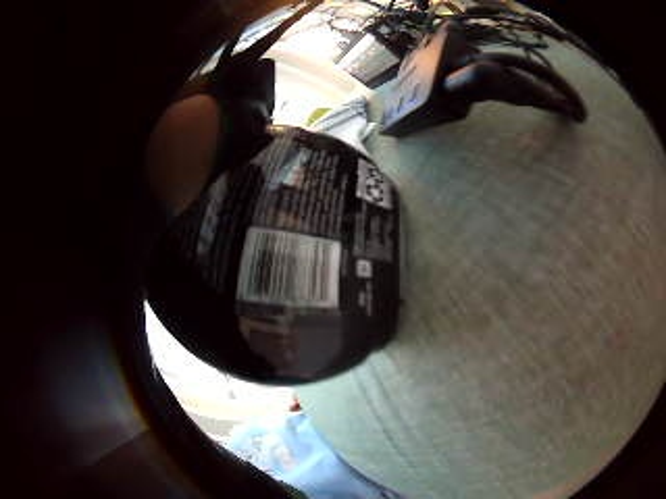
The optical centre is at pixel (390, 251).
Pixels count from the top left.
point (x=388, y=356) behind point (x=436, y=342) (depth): 2.3 centimeters
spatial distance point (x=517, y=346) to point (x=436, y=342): 3.4 centimeters
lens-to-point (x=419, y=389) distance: 6.6 centimeters
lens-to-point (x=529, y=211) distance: 4.1 centimeters
